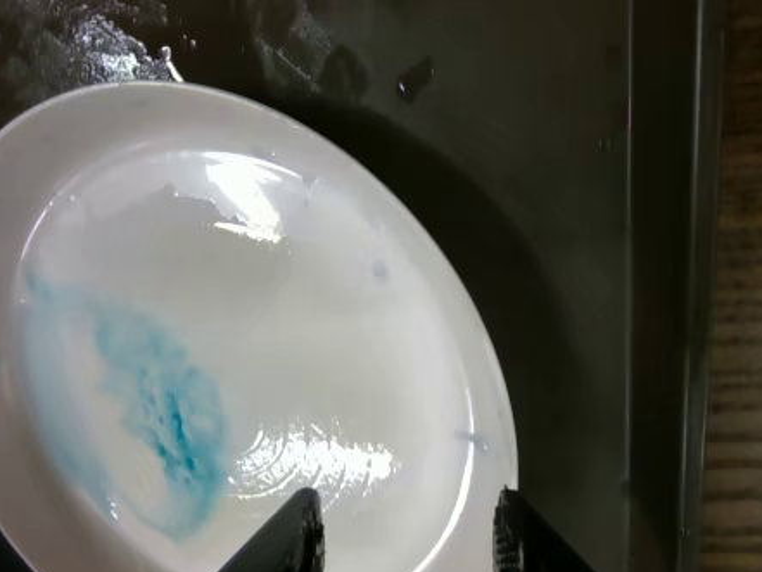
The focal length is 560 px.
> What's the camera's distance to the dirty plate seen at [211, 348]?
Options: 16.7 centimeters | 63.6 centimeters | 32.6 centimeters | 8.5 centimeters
16.7 centimeters
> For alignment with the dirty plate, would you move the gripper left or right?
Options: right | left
left
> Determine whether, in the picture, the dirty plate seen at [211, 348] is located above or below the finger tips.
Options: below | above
above
